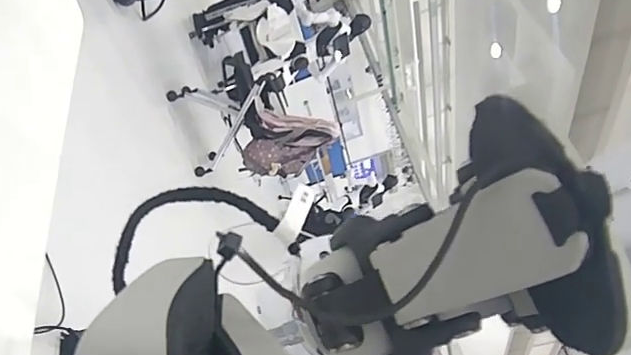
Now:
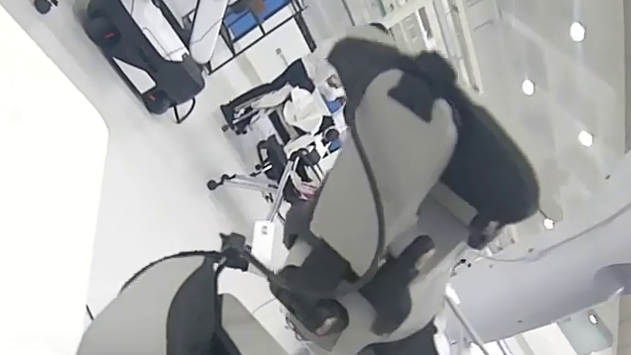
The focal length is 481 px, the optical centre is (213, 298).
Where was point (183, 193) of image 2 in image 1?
[142, 102]
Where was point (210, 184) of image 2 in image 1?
[170, 95]
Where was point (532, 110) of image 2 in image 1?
[493, 73]
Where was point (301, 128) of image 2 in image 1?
[272, 50]
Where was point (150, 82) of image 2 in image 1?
out of view
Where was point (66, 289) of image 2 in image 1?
[28, 210]
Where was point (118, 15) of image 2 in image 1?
out of view
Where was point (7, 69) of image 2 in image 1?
out of view
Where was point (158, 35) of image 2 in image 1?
out of view
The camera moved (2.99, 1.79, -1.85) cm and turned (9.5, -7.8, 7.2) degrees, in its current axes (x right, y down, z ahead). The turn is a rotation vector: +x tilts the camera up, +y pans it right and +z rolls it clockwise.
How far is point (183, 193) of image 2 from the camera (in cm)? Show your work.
Match in image 1: (142, 102)
Lens distortion: small
With the camera's turn undone = (142, 102) rotated by (-9.5, 7.8, -7.2) degrees = (192, 197)
Shift in x = 192 - 183 = 9 px, too small to triangulate
Depth ~ 273.2 cm
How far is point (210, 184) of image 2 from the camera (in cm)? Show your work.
Match in image 1: (170, 95)
Lens distortion: small
With the camera's turn undone = (170, 95) rotated by (-9.5, 7.8, -7.2) degrees = (217, 187)
Shift in x = 217 - 210 = 7 px, too small to triangulate
Depth ~ 311.4 cm
